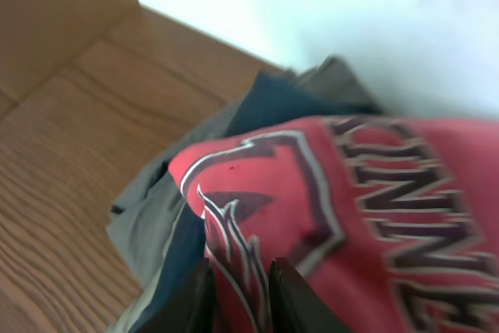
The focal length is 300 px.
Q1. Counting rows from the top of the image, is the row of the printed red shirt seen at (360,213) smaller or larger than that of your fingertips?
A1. Smaller

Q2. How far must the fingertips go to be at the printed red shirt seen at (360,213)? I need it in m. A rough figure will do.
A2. About 0.07 m

